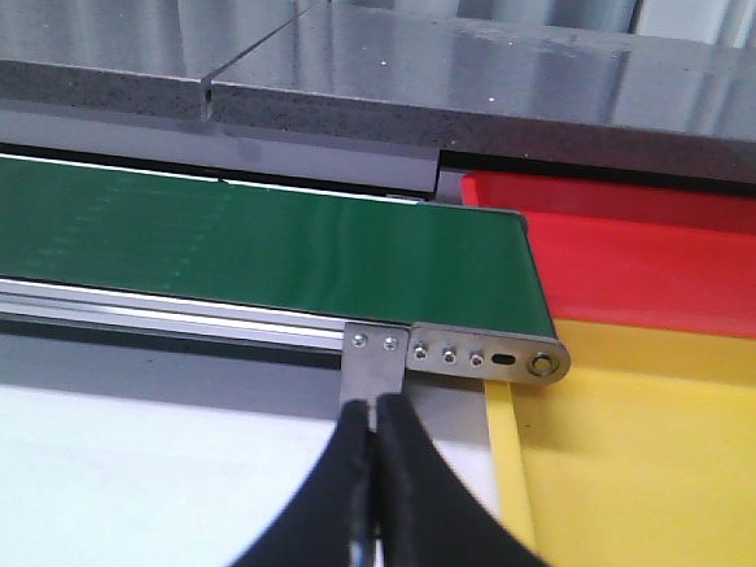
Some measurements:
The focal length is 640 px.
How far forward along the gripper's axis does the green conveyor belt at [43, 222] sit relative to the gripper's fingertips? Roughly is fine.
Close to 0.27 m.

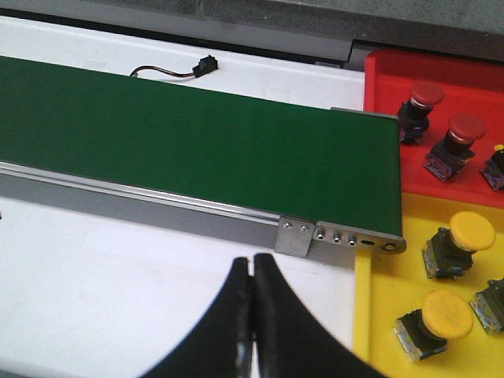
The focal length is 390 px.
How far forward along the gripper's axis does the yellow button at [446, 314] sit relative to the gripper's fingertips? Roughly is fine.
Close to 0.15 m.

